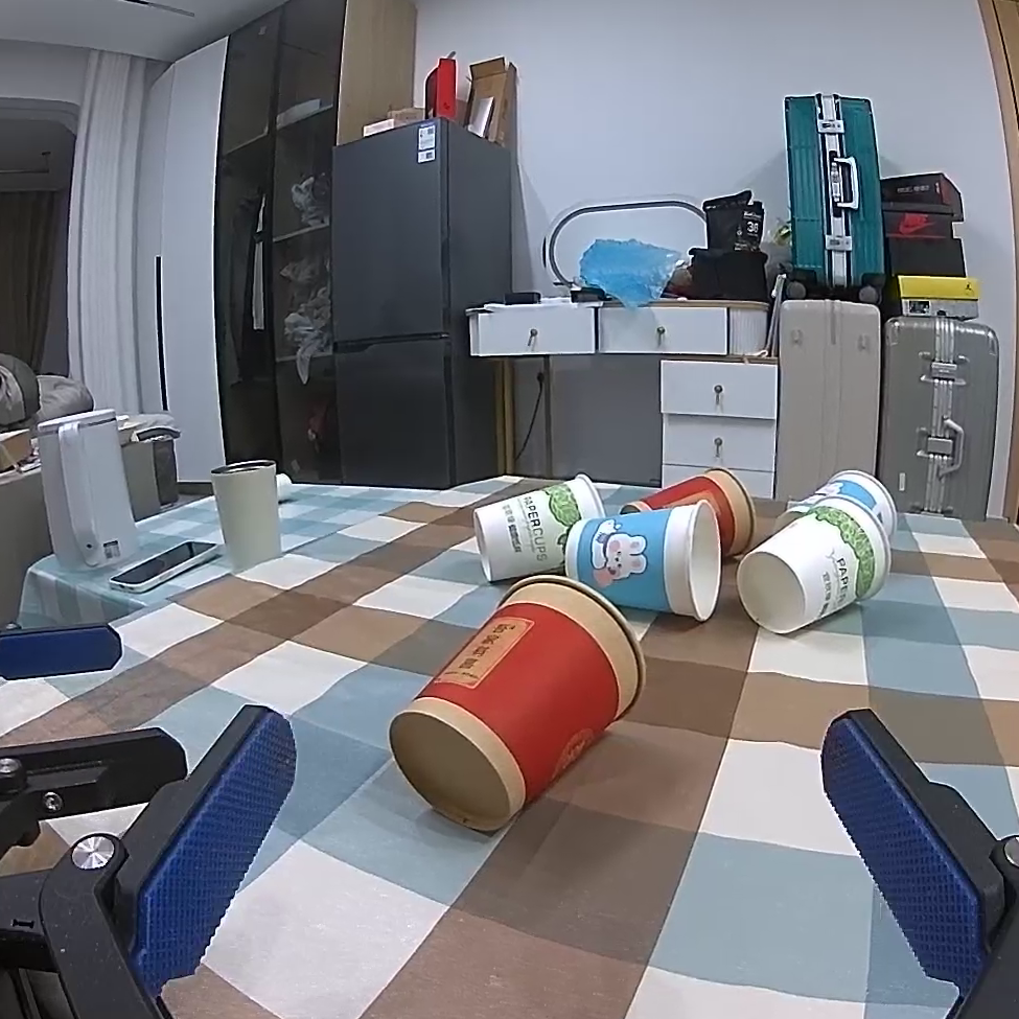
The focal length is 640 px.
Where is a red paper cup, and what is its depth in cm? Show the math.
Location: (555, 667)
Edges: (430, 802), (612, 605)
Size in the image = √((612 − 430)² + (802 − 605)²) = 268 px
True size ≈ 10.2 cm
Depth = focal length × true size ÷ size in the image = 640 × 10.2 ÷ 268 = 24.4 cm
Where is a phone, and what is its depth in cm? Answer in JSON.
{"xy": [142, 577], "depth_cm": 71.4}
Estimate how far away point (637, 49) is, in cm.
193.3
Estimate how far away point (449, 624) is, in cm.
39.3
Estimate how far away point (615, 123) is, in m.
2.065
